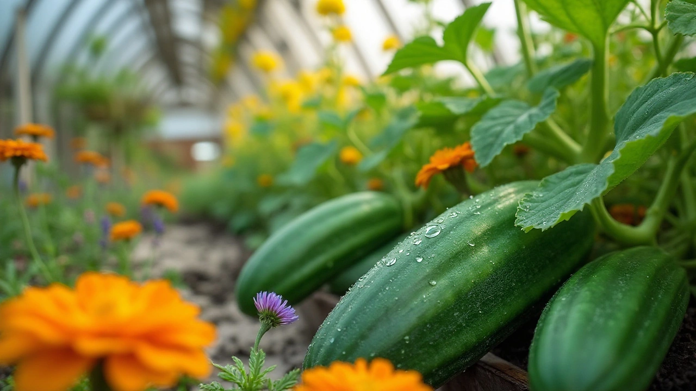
farther from camera (the cucumber with water droplets at column 452, row 288 vs the plant stem at column 598, row 106) ... the plant stem
the large green leaf at column 509, row 125 or the purple aster flower at column 274, row 309 farther away ... the large green leaf
lens-to-orange marigold flower at column 447, row 163 distance ... 50.6 cm
camera depth of the spot at column 486, row 242 ... 43.1 cm
the purple aster flower at column 274, row 309 → the large green leaf at column 509, row 125 length ... 22.9 cm
straight-line distance the orange marigold flower at column 447, row 163 to the plant stem at column 598, row 106 ... 12.9 cm
